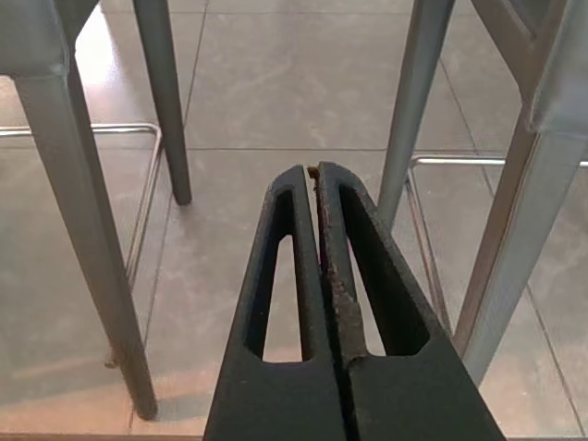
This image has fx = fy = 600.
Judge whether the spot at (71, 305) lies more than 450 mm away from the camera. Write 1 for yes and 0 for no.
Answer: 1
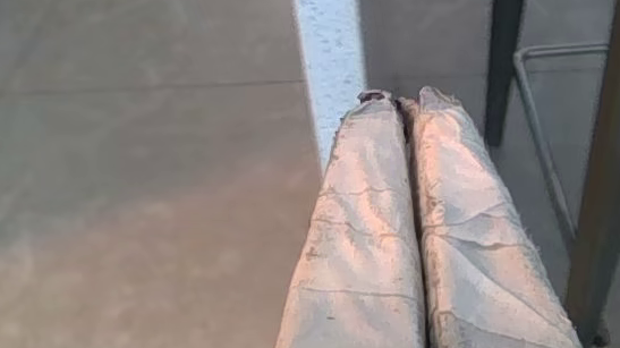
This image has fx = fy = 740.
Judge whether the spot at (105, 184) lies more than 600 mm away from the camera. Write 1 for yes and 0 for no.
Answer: 1
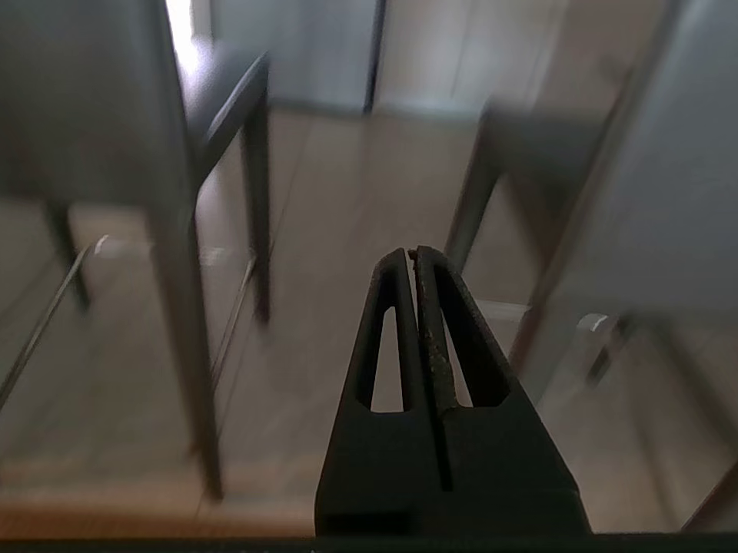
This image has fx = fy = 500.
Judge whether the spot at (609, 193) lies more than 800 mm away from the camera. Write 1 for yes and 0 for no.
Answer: 0
